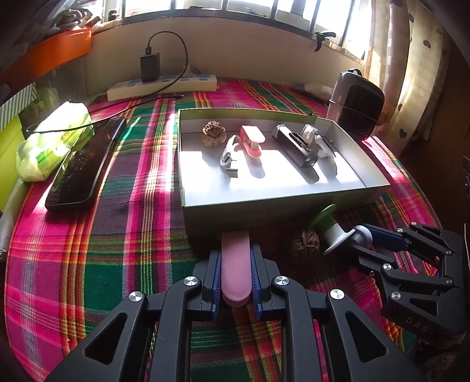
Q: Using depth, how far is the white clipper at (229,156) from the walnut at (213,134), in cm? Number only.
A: 3.3
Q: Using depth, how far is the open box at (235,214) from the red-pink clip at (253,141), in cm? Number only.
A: 9.6
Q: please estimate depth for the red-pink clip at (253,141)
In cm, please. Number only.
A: 18.4
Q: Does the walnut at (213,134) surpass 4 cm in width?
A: no
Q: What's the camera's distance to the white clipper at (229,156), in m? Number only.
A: 0.177
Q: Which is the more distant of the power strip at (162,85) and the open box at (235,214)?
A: power strip
